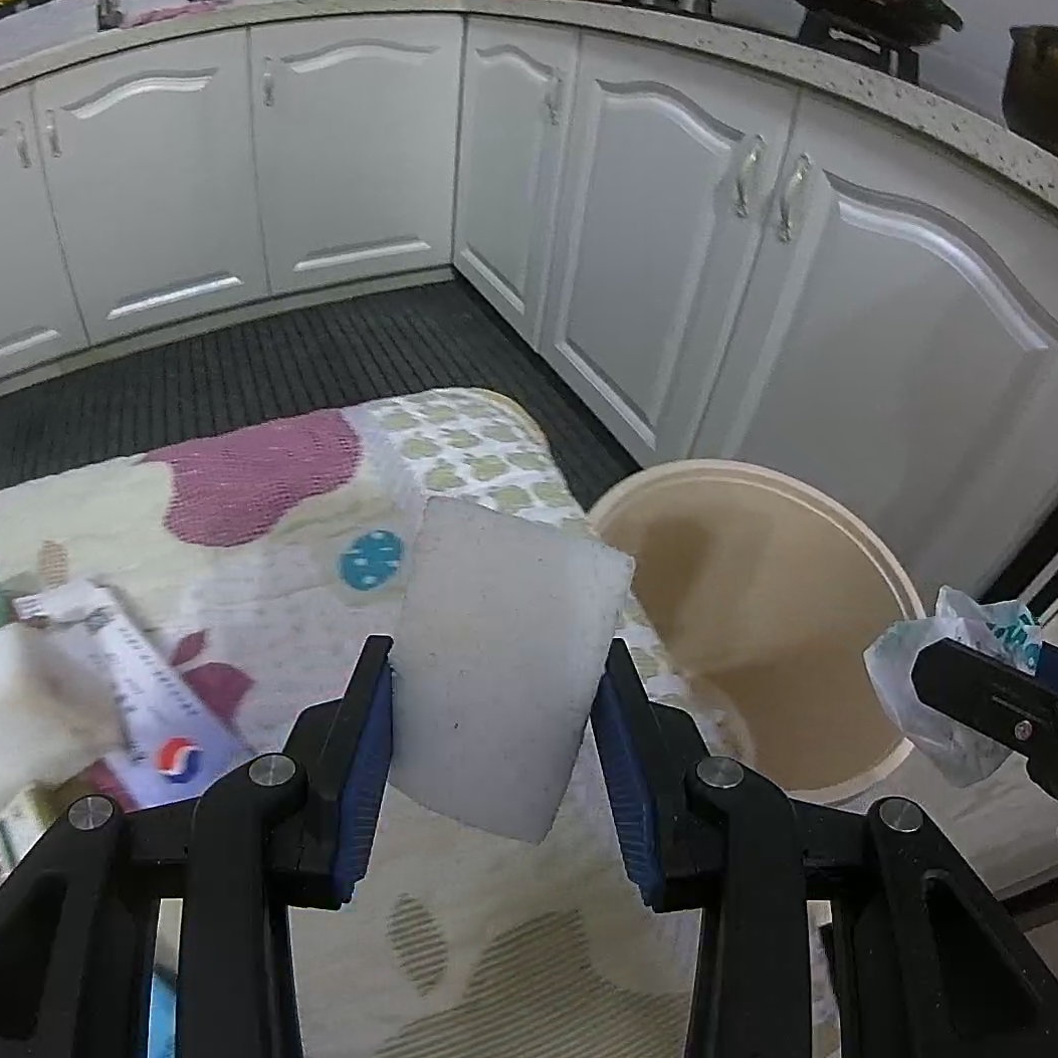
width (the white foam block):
3.9 cm
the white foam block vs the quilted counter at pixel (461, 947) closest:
the white foam block
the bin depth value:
39.4 cm
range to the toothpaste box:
20.2 cm
